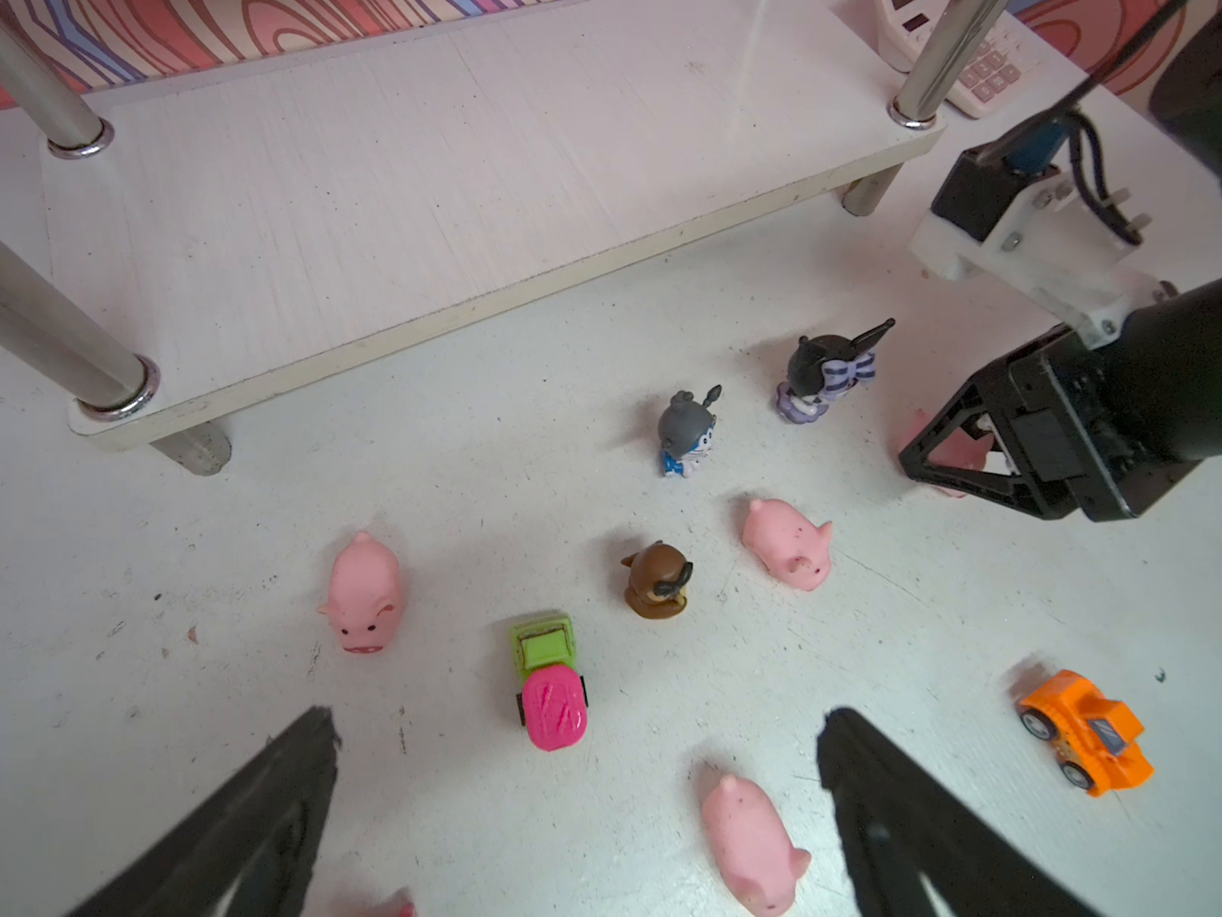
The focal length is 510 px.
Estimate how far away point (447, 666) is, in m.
0.241
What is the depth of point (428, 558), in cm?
26.1
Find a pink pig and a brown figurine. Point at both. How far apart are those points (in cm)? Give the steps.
Pink pig: at (362, 609), depth ≈ 22.7 cm
Brown figurine: at (662, 568), depth ≈ 22.3 cm
Offset in the image plane ≈ 13.3 cm
Depth offset = 22.7 − 22.3 = 0.4 cm
Straight-line distance = √(offset in the image plane² + depth offset²) = √(13.3² + 0.4²) = 13.3 cm
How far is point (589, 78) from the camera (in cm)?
32.4
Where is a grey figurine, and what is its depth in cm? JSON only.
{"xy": [688, 425], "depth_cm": 25.5}
